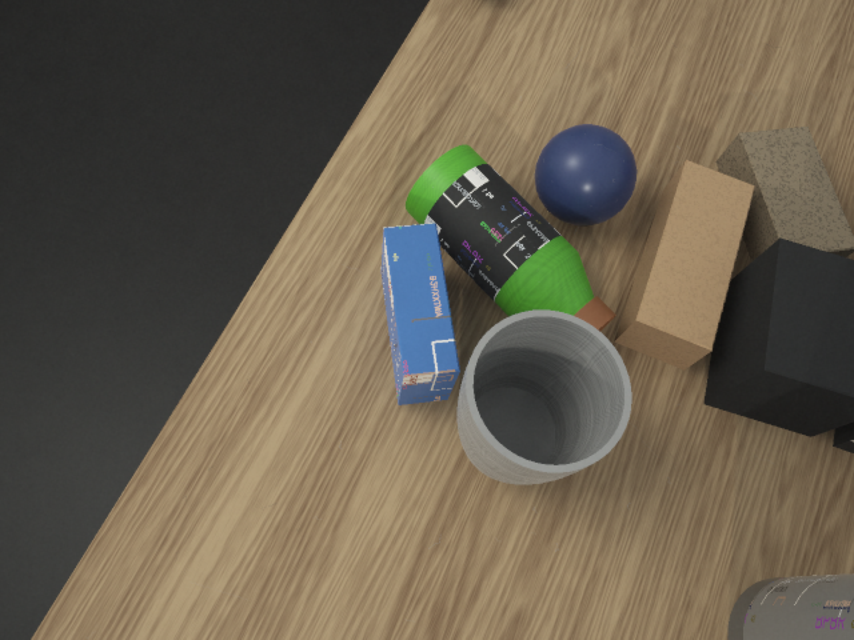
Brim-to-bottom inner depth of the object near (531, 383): 8.0 centimeters
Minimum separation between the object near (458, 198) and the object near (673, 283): 0.9 centimeters
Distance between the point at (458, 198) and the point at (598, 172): 7.2 centimeters
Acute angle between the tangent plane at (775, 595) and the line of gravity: 0°
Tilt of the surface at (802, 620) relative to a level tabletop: 90°
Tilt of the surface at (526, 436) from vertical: 90°
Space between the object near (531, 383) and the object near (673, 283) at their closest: 4.5 centimeters
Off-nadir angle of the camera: 22°
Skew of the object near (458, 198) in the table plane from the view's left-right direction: 48°
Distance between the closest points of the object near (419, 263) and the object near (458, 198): 0.6 centimeters
